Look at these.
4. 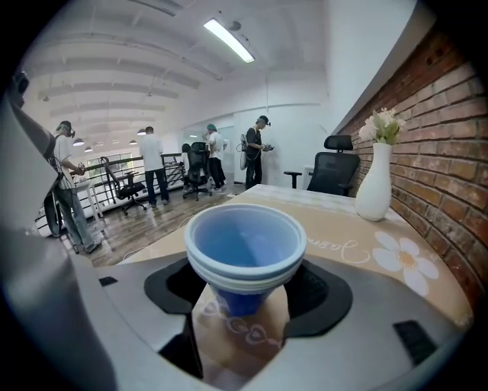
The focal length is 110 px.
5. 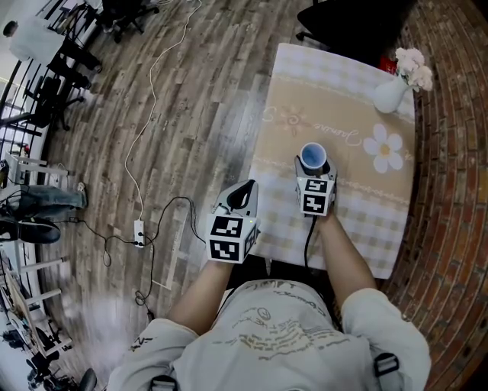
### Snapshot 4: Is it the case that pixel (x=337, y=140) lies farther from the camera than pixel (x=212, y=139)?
no

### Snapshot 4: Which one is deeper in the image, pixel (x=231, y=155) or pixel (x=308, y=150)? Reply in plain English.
Comparing pixel (x=308, y=150) with pixel (x=231, y=155), the object at greater depth is pixel (x=231, y=155).

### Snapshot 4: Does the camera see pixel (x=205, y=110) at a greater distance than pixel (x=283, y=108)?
yes

